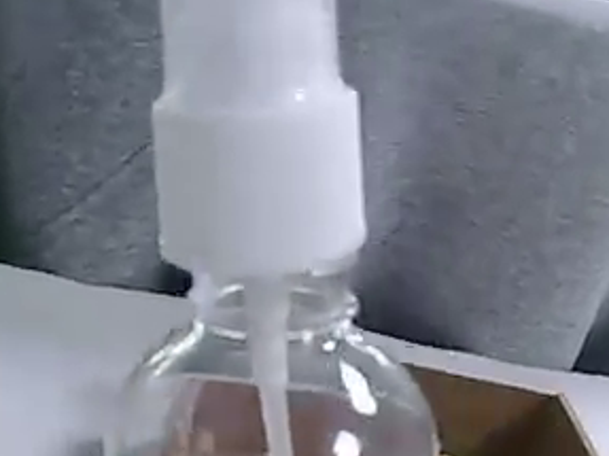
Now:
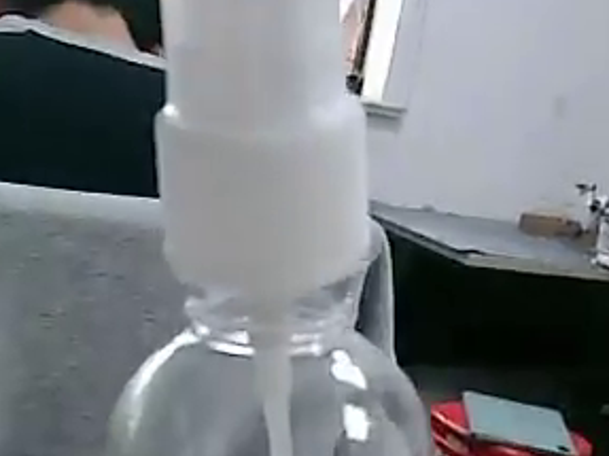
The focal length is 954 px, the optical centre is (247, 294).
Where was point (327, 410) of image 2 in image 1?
moved
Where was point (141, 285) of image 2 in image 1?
[569, 92]
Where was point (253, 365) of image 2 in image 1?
moved
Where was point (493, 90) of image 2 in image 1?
out of view
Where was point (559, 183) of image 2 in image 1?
out of view
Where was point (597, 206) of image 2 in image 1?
out of view
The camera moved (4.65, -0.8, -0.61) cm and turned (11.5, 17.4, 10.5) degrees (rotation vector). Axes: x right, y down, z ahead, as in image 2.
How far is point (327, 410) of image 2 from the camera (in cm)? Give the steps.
In image 1: it moved, so can't triangulate
Estimated depth: about 10.7 cm
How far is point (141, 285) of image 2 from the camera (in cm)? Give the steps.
In image 1: (569, 92)
Lens distortion: small
Corrected for the turn = (569, 92) rotated by (-11.5, -17.4, -10.5) degrees = (243, 266)
Parallax in x = 243 - 141 = 102 px
Pixels from centre = 243 - 247 = -4 px
Depth = (focal length * move right - pixels from centre * move ahead) / parallax = (954 * 4.65 - (-4) * (-0.61)) / 102 = (4436.1 - 2.44) / 102 = 4433.66 / 102 = 43.5 cm
